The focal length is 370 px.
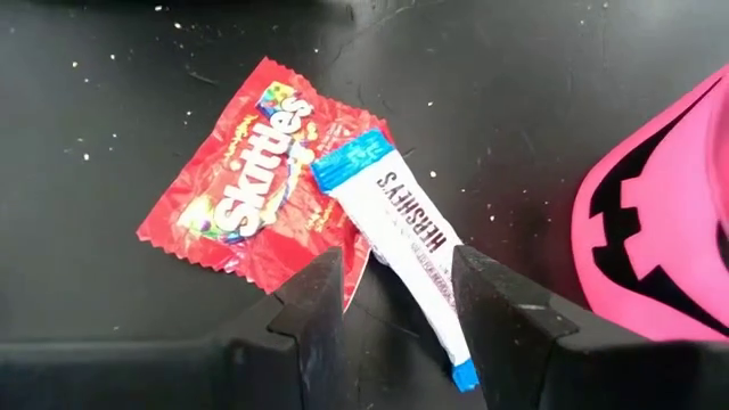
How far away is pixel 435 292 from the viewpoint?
0.125 m

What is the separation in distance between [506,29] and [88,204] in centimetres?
19.6

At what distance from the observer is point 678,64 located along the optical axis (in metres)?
0.197

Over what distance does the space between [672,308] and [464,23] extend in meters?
0.146

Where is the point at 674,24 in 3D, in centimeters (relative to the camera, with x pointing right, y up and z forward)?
(17.5, 10.0, 20.6)

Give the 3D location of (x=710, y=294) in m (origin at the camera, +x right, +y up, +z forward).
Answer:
(0.085, -0.022, 0.089)

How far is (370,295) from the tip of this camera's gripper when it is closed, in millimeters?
29

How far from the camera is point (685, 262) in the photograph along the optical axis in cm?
9.5

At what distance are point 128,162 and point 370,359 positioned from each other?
11.1 centimetres

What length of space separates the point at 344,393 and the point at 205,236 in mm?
69

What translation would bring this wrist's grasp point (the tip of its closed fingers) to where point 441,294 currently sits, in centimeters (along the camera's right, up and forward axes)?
(1.6, -1.3, 1.6)

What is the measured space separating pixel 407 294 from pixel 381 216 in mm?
31

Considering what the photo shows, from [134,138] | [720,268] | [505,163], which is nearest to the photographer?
[720,268]

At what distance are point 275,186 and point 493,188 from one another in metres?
0.089

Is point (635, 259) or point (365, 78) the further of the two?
point (365, 78)

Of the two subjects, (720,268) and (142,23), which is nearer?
(720,268)

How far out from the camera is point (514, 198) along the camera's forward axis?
15.5 centimetres

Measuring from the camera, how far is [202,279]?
125mm

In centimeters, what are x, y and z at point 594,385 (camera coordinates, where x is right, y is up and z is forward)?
(3.3, -2.6, 5.2)

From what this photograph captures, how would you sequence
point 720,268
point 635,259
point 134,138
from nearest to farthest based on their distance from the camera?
point 720,268, point 635,259, point 134,138

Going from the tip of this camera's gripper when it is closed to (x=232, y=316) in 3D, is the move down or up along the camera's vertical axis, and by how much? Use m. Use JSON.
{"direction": "down", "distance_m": 0.019}

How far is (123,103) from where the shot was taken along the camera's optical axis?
139 mm

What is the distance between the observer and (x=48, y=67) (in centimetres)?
13.9

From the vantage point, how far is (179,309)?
0.121 metres

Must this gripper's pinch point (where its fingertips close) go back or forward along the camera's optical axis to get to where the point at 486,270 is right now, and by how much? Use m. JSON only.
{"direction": "back", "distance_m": 0.022}

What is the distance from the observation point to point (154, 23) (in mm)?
152

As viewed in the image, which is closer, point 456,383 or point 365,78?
point 456,383
